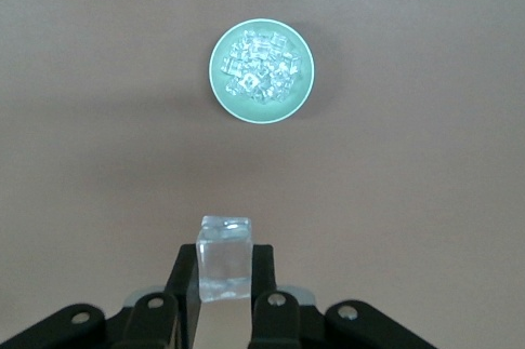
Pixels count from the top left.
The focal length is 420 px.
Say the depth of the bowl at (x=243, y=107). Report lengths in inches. That's 22.8 in.
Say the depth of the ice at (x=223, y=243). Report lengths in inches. That's 6.0 in.
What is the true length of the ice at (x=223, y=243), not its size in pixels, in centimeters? Around 3.1 cm long.
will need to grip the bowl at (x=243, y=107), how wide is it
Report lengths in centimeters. Around 14.0 cm, I'd say.
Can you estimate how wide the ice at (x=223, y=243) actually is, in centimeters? That'd be about 1.9 cm.
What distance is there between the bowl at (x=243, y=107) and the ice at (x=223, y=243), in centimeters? Best guess: 43.1 cm.
